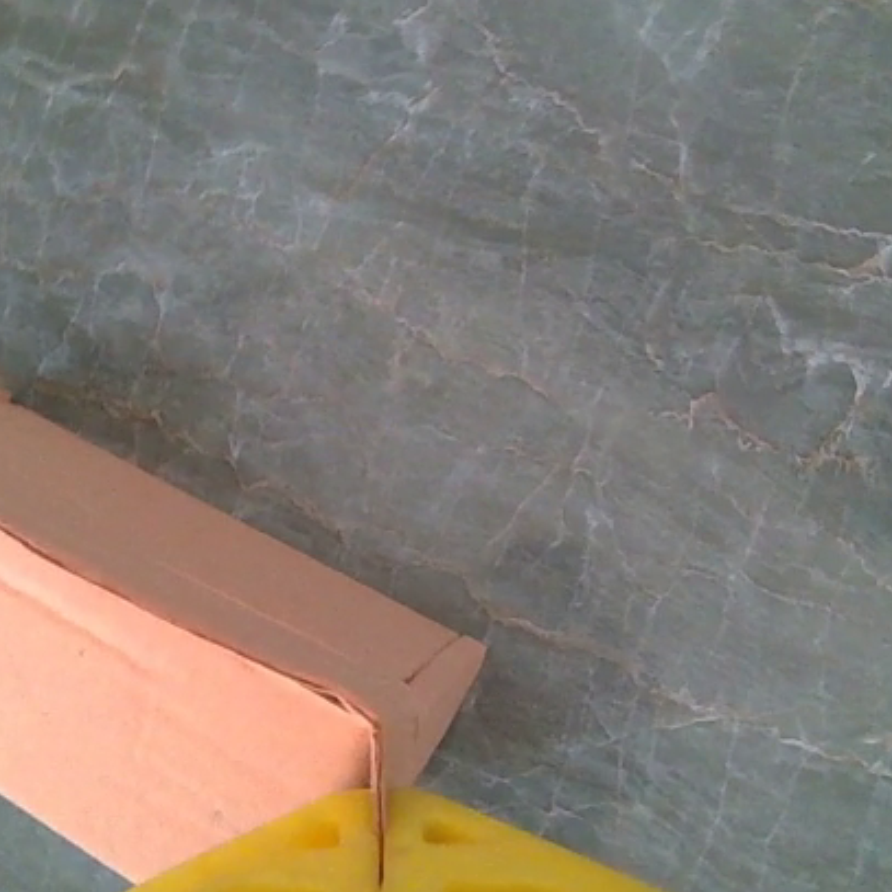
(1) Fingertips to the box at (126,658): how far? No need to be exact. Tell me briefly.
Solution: It measures 46 millimetres.
